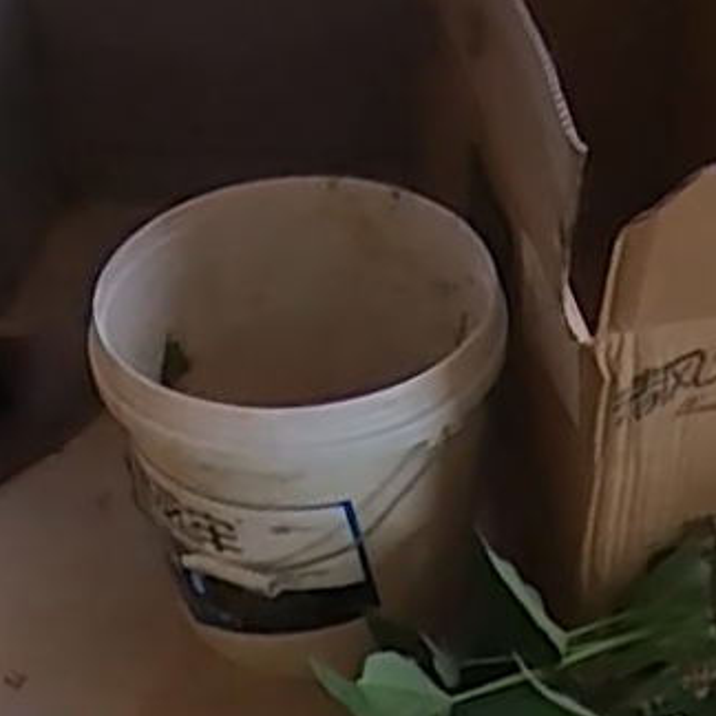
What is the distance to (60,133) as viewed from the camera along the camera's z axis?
1174 millimetres

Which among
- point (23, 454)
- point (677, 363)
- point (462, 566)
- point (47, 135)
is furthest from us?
point (47, 135)

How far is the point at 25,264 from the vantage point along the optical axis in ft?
4.02

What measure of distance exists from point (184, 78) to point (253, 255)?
341 millimetres

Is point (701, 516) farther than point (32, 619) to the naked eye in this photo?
No

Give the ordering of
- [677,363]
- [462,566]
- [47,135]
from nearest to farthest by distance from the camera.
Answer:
[677,363]
[462,566]
[47,135]

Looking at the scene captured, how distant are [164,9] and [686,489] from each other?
66.9 centimetres

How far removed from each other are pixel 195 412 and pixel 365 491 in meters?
0.11

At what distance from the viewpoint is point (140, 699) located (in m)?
0.90

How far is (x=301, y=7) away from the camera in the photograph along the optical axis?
1.18 m

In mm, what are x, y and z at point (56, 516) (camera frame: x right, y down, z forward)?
(-235, 123, 1010)

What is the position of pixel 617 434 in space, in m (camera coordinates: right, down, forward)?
(0.134, 0.040, 0.687)

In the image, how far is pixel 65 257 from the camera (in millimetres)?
1232

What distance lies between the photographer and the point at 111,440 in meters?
1.06

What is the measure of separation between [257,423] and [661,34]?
0.48 metres

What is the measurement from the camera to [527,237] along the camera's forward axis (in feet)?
2.61

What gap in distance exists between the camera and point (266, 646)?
0.89 meters

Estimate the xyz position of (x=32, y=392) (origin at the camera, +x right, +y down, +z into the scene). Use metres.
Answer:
(-0.250, 0.026, 0.996)

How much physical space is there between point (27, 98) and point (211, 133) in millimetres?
176

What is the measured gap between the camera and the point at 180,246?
35.01 inches

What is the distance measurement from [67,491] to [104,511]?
43 millimetres

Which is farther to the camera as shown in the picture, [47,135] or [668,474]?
[47,135]
